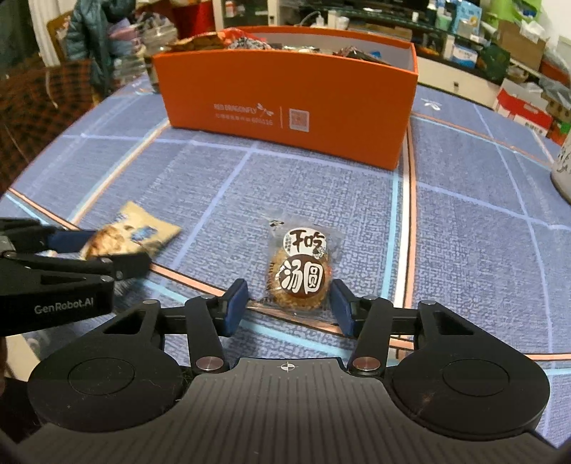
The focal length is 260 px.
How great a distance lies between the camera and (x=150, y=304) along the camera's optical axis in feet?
0.27

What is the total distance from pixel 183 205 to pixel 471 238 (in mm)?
257

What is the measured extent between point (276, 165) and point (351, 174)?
7.3 cm

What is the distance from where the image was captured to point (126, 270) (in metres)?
0.15

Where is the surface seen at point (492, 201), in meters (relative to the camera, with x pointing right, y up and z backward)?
(0.214, 0.023, -0.224)

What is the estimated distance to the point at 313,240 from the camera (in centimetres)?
14.5

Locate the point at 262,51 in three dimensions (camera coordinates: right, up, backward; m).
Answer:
(-0.025, 0.151, -0.200)

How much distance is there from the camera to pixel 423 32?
109.3 cm

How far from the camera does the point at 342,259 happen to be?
0.19m

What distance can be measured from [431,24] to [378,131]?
1495 millimetres

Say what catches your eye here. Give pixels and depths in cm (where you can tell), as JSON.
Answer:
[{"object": "clear wrapper", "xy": [300, 271]}, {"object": "orange box", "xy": [286, 96], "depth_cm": 22.9}, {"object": "blue grid tablecloth", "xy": [464, 214], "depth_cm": 21.2}]

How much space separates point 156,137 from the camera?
1.008ft

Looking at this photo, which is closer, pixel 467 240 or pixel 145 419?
pixel 145 419

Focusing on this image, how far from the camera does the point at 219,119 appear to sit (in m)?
0.28

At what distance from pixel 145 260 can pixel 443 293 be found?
216 millimetres

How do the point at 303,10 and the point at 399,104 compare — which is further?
the point at 303,10

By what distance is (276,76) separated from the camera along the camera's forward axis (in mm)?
216

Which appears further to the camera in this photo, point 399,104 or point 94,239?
point 399,104
